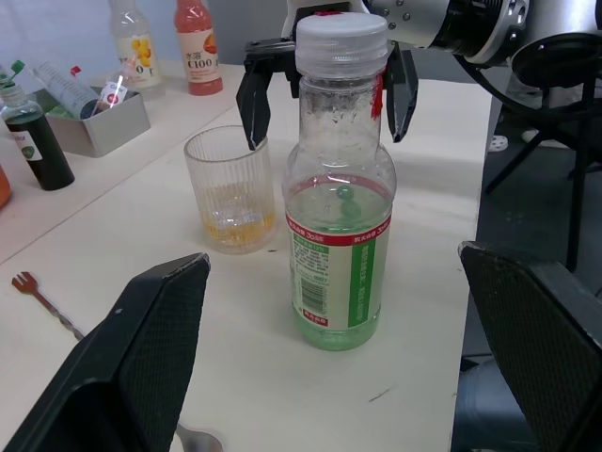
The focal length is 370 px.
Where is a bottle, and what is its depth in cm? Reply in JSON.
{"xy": [340, 185], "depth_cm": 18.5}
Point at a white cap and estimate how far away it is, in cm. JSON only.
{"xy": [340, 46], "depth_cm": 15.0}
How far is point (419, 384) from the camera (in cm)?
22.5
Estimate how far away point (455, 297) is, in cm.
27.8
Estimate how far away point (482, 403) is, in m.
0.40
